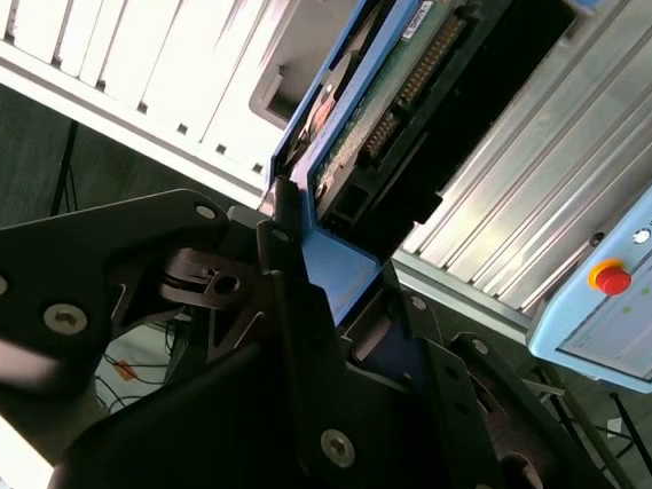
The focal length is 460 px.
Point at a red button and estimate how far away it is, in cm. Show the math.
Pixel: (612, 280)
Edge pixels: (603, 270), (624, 291)
Apparent span = √((624 - 603)² + (291 - 270)²) = 30 px
Actual span ≈ 2.8 cm
Distance from the camera = focal length · actual span / apparent span = 460 · 2.8 / 30 = 42.9 cm
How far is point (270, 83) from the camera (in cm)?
37.7
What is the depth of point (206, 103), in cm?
41.5
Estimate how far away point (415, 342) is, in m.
0.105
